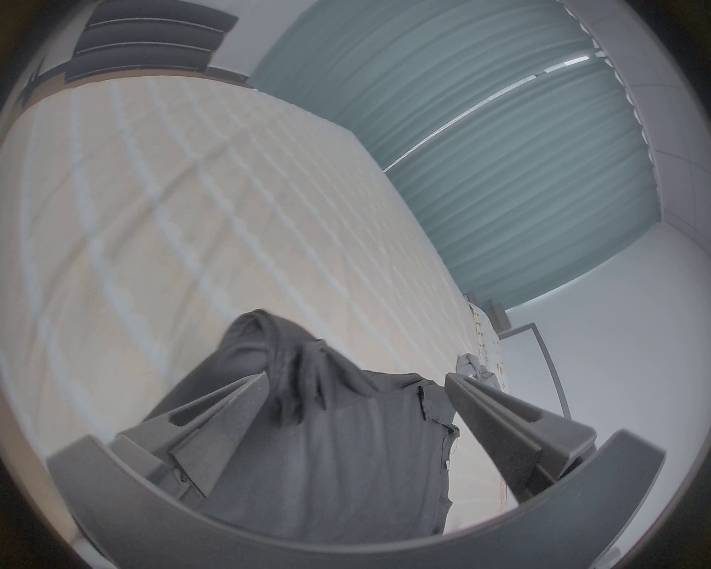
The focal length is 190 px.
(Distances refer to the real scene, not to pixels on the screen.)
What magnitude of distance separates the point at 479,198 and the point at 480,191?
4.9cm

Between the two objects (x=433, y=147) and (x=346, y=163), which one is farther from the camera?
(x=433, y=147)

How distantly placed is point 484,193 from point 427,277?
103.0 centimetres

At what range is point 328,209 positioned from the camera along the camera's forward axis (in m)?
0.382

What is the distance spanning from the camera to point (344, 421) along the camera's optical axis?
20.2 centimetres

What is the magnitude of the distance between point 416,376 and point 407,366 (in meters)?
0.027

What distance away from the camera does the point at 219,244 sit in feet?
0.595

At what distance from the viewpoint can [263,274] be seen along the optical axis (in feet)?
0.693

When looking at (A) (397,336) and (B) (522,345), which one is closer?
(A) (397,336)

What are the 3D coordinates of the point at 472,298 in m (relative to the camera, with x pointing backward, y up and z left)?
(-1.637, -0.132, -1.107)

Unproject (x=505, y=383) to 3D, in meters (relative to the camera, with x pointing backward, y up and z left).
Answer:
(-0.898, -0.607, -0.916)

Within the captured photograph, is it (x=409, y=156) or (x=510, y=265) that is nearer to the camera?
(x=409, y=156)

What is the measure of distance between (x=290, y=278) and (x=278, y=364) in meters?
0.110

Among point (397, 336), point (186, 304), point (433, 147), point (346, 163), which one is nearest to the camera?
point (186, 304)

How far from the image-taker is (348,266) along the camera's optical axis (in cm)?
34.9

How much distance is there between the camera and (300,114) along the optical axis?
53.6cm

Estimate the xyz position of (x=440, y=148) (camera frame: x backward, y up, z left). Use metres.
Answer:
(-1.121, 0.961, -0.611)

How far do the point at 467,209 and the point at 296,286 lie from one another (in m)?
1.511

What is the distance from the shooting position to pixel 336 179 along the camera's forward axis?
0.487 m

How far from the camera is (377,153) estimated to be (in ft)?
4.199

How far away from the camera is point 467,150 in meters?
1.063

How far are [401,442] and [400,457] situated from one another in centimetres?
2.6

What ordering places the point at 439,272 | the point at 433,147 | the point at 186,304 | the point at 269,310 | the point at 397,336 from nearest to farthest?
the point at 186,304 < the point at 269,310 < the point at 397,336 < the point at 439,272 < the point at 433,147
